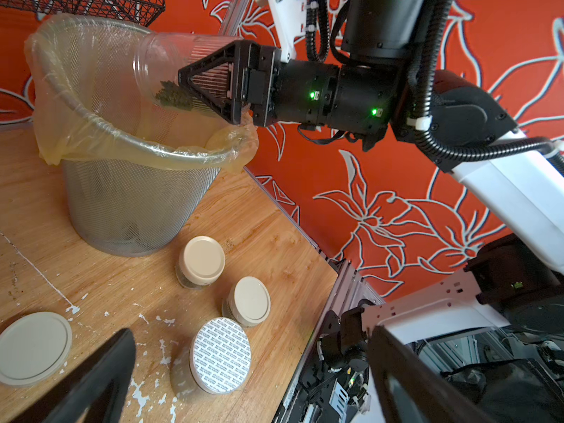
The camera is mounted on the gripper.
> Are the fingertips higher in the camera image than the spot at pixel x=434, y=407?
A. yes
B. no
A. yes
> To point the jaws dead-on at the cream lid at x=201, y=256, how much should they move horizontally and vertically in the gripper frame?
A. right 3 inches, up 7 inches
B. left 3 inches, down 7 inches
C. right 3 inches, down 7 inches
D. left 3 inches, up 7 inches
B. left 3 inches, down 7 inches
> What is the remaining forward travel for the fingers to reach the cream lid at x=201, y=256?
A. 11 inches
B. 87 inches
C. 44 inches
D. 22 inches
A. 11 inches
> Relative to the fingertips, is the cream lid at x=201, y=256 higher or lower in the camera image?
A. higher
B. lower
A. higher
